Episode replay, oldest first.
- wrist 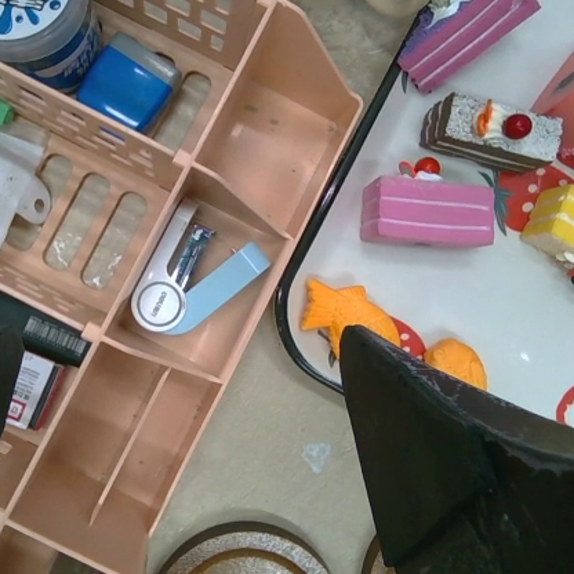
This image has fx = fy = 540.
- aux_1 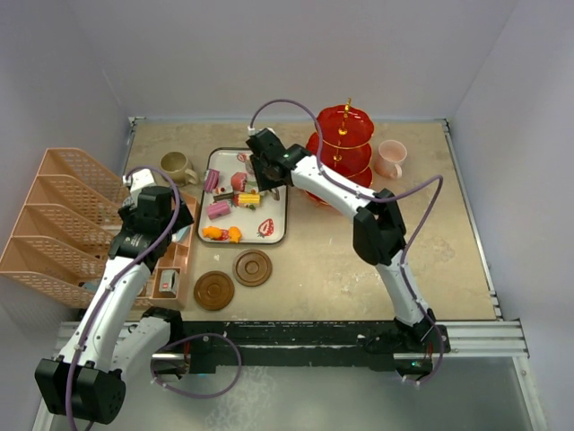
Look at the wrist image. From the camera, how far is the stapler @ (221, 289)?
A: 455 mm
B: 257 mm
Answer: B
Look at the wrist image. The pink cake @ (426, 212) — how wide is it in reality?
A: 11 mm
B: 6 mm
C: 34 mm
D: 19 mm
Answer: C
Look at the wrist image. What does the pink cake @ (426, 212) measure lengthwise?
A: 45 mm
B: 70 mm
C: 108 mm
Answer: B
